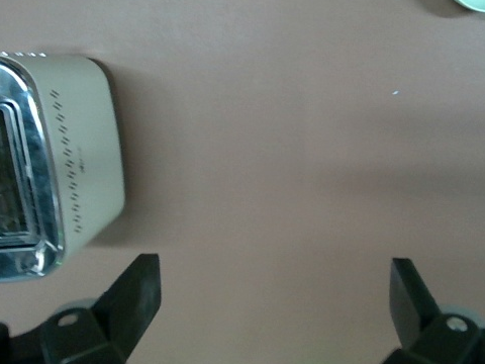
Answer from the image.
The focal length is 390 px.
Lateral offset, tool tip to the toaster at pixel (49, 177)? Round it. Probably 26 cm to the left.
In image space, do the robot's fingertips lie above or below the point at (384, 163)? The robot's fingertips appear below the point at (384, 163) in the image.
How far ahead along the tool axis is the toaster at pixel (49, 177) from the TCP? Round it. Roughly 25 cm ahead of the tips.
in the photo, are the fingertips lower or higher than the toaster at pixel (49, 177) In the photo, the fingertips appear lower than the toaster at pixel (49, 177).
